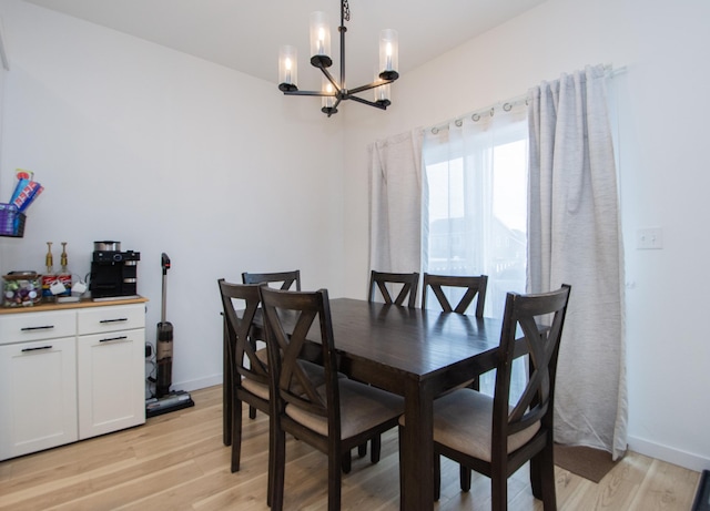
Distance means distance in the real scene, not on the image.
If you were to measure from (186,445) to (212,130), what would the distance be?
247 cm

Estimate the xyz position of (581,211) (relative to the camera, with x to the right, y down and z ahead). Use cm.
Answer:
(136, -27, 205)

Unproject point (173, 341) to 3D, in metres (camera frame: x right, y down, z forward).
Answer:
(-1.47, 0.70, 2.77)

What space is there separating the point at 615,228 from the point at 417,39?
200 cm

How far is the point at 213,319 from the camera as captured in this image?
302 cm

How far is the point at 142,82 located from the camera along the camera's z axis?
270 centimetres

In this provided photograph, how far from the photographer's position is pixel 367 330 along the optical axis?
1598mm

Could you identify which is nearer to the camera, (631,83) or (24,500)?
(24,500)

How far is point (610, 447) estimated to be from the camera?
6.28 ft

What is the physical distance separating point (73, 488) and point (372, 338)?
1.65 metres

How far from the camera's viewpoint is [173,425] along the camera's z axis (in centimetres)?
230

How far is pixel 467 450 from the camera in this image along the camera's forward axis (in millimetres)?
1194

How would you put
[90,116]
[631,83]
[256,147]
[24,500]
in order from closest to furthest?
[24,500]
[631,83]
[90,116]
[256,147]

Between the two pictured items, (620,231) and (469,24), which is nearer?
(620,231)

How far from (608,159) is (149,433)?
10.6 ft

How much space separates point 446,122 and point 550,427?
2339 mm

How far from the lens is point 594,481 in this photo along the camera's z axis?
1.68 m

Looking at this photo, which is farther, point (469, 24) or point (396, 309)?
point (469, 24)

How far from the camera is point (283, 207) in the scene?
137 inches

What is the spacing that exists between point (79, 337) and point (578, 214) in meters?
3.11

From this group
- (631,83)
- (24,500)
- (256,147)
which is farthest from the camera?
(256,147)

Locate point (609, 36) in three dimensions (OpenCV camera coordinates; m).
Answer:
(1.51, -1.30, 2.02)

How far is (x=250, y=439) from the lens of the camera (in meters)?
2.13
